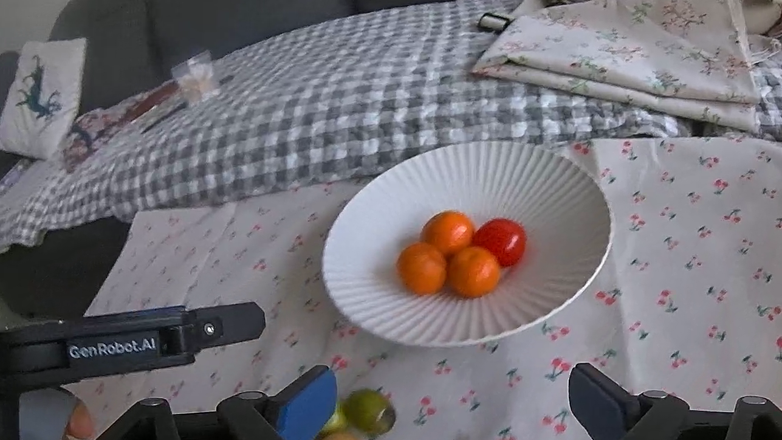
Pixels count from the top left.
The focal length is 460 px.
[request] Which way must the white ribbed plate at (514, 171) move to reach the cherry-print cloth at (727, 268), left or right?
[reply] right
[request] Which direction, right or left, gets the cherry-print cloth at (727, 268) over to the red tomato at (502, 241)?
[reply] left
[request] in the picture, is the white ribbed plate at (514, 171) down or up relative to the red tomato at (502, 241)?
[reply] up
